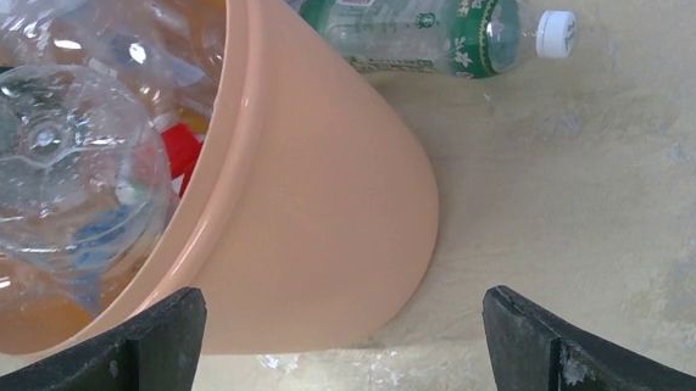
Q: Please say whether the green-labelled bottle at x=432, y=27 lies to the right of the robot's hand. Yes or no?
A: Yes
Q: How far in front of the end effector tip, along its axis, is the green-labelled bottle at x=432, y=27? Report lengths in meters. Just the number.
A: 0.269
